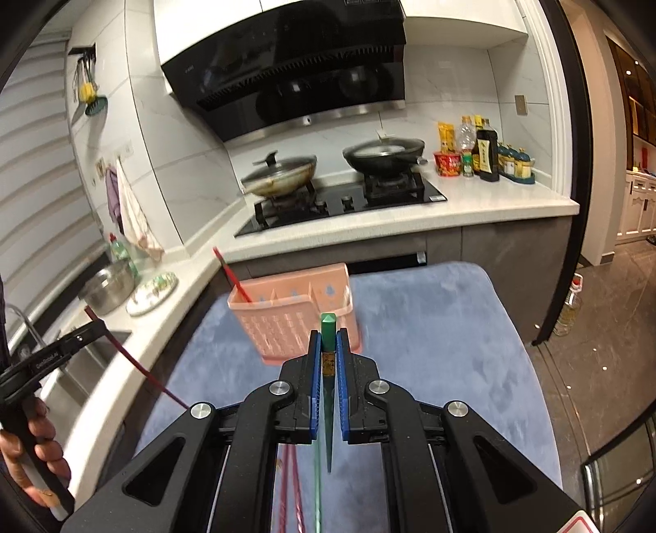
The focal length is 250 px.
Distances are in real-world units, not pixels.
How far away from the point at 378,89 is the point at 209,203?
34.85 inches

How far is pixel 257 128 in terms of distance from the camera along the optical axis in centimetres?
101.5

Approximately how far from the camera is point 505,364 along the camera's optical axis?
316 millimetres

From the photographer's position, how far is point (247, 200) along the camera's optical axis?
4.278 feet

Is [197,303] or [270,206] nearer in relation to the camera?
[197,303]

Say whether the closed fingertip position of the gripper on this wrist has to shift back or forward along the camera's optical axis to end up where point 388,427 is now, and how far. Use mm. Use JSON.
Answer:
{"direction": "back", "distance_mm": 70}

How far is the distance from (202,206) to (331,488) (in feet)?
3.45

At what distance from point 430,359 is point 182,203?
942 millimetres

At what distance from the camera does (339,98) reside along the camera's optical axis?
898 mm

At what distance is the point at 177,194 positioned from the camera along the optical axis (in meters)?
0.79

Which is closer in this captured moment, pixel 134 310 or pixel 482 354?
pixel 482 354

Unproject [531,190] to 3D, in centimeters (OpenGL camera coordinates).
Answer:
(78.6, 33.5, -71.7)

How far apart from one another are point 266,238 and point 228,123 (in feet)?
2.17

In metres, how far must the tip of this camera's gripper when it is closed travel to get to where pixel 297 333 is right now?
0.27

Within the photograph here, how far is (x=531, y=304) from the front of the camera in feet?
2.72

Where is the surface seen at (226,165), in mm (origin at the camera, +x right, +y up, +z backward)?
(-532, 568, -1151)

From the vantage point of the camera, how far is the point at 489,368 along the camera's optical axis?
0.32 meters

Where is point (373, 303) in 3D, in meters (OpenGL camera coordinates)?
(0.091, -0.056, -0.518)

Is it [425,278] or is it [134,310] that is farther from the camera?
[134,310]

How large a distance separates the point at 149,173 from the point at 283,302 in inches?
29.55

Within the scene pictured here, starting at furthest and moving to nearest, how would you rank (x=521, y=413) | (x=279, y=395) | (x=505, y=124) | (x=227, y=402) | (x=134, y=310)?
(x=505, y=124)
(x=134, y=310)
(x=227, y=402)
(x=521, y=413)
(x=279, y=395)

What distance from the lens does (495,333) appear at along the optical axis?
36.9 centimetres

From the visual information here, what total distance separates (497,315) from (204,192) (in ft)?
3.65

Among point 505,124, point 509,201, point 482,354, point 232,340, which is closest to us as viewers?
point 482,354

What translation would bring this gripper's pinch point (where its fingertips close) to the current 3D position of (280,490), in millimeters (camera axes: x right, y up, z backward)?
(-67, -252, -115)

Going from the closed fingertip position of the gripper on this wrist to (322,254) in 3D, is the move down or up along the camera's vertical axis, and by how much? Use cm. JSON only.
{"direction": "up", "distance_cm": 10.3}

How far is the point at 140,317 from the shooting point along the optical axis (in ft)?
1.87
